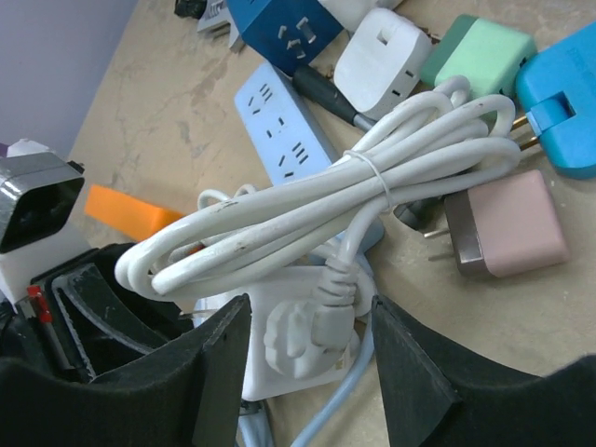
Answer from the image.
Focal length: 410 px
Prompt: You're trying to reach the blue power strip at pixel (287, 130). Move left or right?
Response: left

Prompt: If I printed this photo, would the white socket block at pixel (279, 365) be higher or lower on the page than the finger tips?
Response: lower

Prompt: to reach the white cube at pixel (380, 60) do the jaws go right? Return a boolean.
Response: true

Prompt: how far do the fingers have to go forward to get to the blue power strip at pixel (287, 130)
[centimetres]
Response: about 15.5 centimetres

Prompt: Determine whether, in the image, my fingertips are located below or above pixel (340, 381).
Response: above

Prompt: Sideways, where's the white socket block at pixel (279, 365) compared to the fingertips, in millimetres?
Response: 14 millimetres to the left

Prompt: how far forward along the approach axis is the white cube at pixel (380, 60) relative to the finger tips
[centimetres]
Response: about 15.9 centimetres

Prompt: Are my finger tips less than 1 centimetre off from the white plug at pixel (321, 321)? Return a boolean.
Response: false

